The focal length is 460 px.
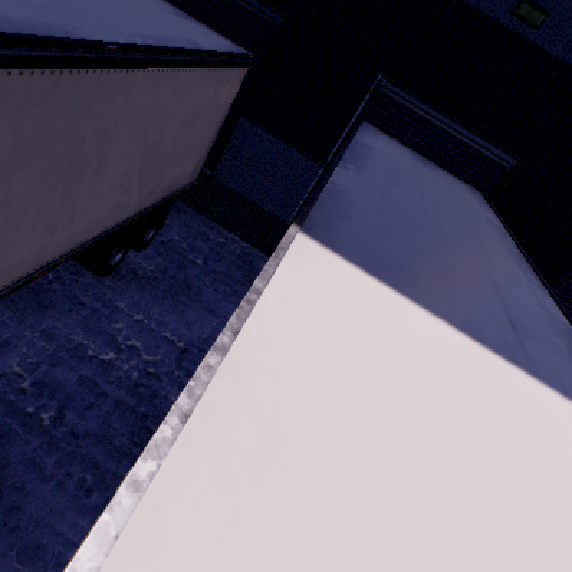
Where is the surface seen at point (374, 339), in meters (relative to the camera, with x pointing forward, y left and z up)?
(2.30, -0.42, -0.26)

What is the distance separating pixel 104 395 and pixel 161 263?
11.6 feet

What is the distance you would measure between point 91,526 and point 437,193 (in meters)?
6.01

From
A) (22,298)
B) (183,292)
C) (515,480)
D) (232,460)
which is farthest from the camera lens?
(183,292)

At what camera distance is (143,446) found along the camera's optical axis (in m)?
5.87

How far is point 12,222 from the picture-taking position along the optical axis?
419cm

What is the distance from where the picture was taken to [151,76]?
5184 millimetres

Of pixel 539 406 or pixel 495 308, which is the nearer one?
pixel 539 406

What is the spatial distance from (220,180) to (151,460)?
962cm

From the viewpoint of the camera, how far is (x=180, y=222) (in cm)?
1068

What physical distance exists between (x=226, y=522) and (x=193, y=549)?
0.38 ft

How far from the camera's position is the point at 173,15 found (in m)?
7.58

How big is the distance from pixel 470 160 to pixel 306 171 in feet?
10.2

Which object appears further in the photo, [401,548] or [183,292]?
[183,292]

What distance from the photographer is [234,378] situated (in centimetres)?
156

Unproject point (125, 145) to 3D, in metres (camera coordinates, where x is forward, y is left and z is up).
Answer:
(5.57, 2.02, 1.75)

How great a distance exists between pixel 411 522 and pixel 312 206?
2.28 meters

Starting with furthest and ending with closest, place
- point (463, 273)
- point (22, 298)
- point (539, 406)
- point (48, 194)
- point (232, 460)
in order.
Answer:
1. point (22, 298)
2. point (48, 194)
3. point (463, 273)
4. point (539, 406)
5. point (232, 460)

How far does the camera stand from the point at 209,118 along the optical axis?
8.12m

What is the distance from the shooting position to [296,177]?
32.2 ft

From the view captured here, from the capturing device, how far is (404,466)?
169cm

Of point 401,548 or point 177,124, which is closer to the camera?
point 401,548

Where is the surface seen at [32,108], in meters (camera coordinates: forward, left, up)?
(3.56, 2.08, 1.45)
